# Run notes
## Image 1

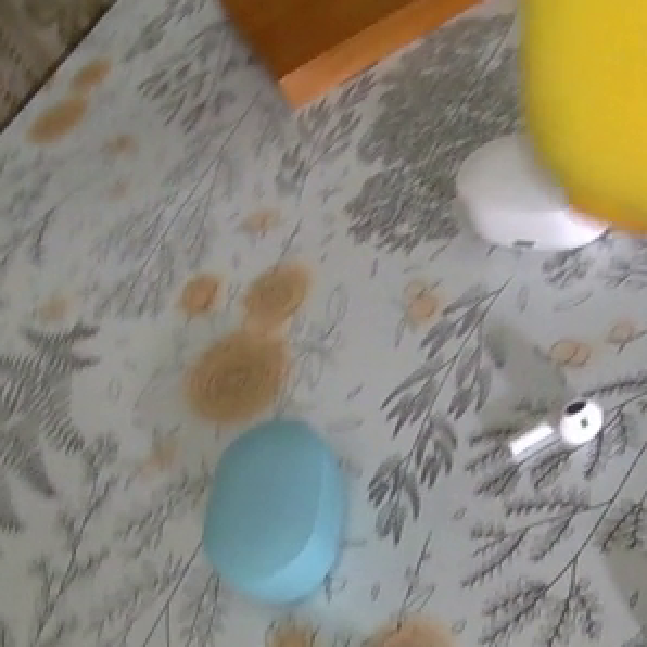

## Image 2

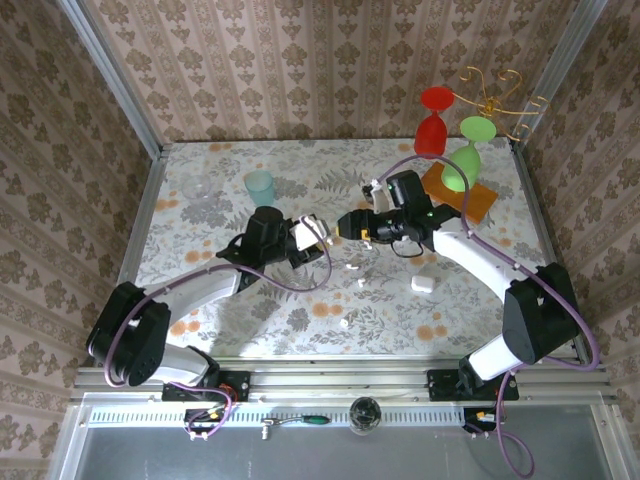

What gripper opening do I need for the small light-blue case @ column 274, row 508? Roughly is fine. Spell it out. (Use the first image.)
forty-three millimetres
